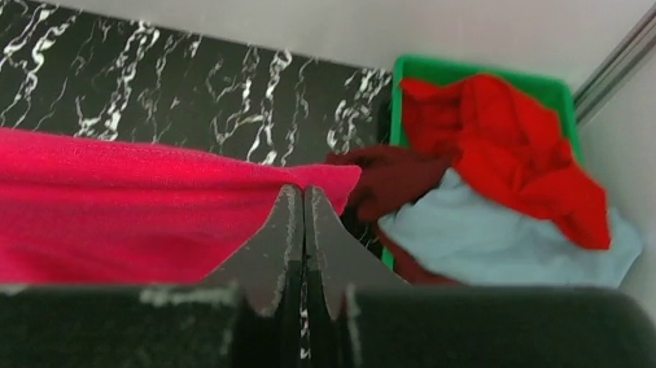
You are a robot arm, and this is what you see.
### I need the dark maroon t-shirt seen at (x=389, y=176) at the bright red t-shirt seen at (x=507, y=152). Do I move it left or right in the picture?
Right.

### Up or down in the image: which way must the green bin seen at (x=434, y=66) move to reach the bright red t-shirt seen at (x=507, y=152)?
Down.

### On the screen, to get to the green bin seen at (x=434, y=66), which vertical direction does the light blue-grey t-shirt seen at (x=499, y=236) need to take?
Up.

